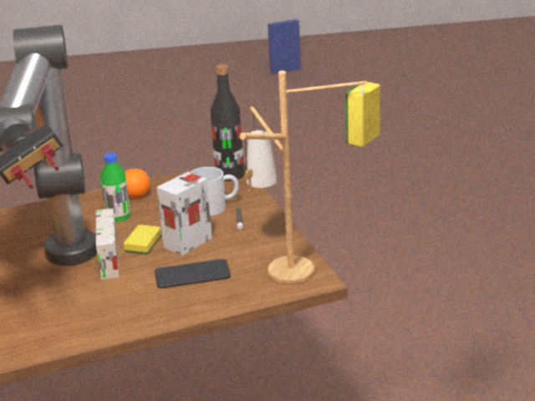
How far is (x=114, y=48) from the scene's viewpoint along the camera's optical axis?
5550 millimetres

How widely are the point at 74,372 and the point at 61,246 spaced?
84.4 cm

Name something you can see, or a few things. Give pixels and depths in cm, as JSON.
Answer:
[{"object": "box", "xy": [185, 213], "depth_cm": 222.4}]

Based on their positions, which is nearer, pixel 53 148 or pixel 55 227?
pixel 53 148

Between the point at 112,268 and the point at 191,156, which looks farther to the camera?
the point at 191,156

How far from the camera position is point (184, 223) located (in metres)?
2.232

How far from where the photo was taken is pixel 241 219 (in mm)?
2373

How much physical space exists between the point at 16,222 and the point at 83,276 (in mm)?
337

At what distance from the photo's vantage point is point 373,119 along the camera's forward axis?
6.641 ft

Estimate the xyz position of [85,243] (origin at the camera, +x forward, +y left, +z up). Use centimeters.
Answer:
(225.9, 41.2, -9.7)

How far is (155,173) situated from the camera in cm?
415.5

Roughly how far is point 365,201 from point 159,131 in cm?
116.2

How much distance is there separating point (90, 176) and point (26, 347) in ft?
7.327

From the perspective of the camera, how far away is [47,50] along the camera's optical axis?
6.769 feet

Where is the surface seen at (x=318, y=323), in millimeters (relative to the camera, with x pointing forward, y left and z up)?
(3135, -162, -388)

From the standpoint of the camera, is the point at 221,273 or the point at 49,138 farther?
the point at 221,273

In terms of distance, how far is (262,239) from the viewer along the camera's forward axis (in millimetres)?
2306

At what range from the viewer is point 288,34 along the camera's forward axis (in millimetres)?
5051
